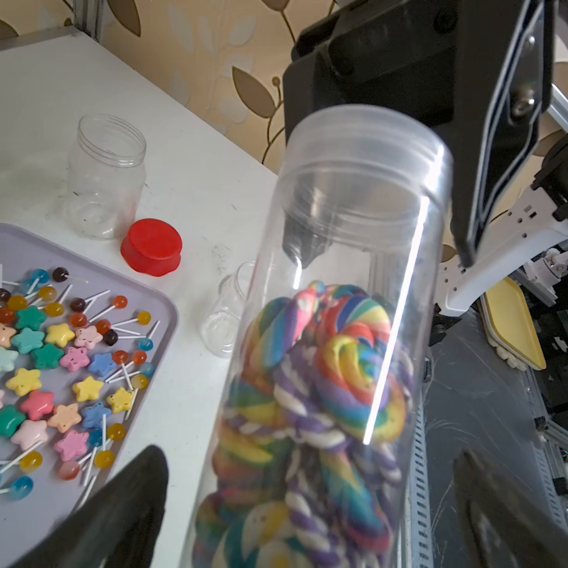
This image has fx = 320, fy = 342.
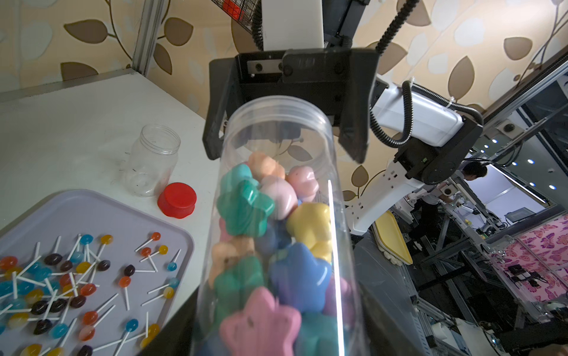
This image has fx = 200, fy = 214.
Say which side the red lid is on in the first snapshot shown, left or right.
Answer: Left
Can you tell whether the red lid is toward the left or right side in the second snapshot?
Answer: Left
